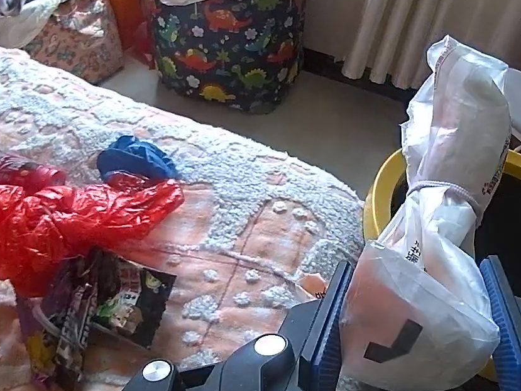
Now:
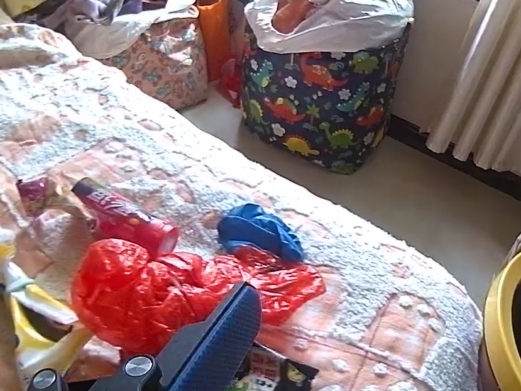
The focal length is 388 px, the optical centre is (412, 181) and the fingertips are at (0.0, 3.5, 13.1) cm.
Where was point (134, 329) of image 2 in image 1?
[12, 258]
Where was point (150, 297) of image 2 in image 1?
[23, 226]
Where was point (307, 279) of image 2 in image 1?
[166, 192]
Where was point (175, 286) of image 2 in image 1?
[46, 214]
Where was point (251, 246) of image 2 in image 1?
[122, 172]
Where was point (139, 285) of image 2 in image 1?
[14, 217]
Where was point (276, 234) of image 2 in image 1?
[144, 157]
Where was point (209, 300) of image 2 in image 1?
[76, 222]
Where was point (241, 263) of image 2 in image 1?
[111, 188]
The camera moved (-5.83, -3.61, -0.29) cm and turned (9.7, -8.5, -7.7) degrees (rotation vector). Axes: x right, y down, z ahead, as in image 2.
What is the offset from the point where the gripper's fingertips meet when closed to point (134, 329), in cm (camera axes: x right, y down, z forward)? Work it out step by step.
In image 1: (12, 258)
Lens distortion: too large to triangulate
Estimated depth ≈ 13.7 cm
Right of the camera ≈ -13.1 cm
Down from the camera ≈ 6.9 cm
Offset = (right, down, depth) − fingertips = (-13.1, 6.9, 13.7) − (0.0, 3.5, 13.1) = (-13.1, 3.4, 0.6) cm
Between the fingers? no
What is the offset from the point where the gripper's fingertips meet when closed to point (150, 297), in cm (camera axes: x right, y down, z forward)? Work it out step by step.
In image 1: (23, 226)
Lens distortion: too large to triangulate
Estimated depth ≈ 15.0 cm
Right of the camera ≈ -12.7 cm
Down from the camera ≈ 5.6 cm
Offset = (right, down, depth) − fingertips = (-12.7, 5.6, 15.0) − (0.0, 3.5, 13.1) = (-12.7, 2.1, 1.9) cm
Between the fingers? no
